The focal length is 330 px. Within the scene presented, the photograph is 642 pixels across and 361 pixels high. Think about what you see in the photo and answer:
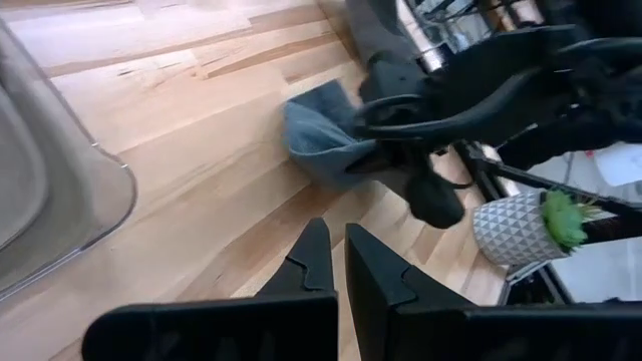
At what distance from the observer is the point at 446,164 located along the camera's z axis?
27.52 inches

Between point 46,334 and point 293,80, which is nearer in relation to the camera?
point 46,334

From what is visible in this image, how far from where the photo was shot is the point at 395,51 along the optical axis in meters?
0.567

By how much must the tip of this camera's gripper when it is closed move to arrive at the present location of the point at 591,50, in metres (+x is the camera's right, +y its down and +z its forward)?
(0.167, -0.107, 0.102)

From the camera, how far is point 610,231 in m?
0.595

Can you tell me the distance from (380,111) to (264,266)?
215 mm

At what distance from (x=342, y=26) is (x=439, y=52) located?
0.340m

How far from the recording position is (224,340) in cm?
3.5

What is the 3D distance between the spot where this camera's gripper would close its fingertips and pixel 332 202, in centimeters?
35.3

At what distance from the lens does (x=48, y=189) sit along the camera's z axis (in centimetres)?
23.4

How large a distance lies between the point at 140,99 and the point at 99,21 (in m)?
0.096

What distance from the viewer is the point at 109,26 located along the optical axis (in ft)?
1.148

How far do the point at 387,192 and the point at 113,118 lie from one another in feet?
1.301

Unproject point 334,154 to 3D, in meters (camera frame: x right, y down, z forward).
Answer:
(0.013, -0.032, 0.365)

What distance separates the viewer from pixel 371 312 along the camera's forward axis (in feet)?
0.252

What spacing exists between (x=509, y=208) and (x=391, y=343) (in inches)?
26.31

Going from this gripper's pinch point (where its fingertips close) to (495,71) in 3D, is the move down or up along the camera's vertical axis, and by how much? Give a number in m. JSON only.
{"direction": "up", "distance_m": 0.095}

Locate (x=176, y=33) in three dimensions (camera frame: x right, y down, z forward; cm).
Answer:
(-18.2, -18.6, 39.8)

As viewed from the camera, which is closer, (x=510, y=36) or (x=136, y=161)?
(x=510, y=36)

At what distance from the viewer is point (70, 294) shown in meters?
0.256

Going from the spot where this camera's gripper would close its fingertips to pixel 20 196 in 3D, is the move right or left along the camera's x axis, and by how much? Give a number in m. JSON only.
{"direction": "left", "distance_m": 0.221}

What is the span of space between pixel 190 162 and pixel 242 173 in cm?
6.1

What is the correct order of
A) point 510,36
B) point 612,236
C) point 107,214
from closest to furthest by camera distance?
point 510,36, point 107,214, point 612,236

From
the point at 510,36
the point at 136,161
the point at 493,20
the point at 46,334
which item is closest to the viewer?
the point at 510,36

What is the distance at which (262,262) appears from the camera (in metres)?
0.367

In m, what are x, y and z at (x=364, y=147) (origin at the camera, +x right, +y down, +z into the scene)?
(0.044, -0.038, 0.347)
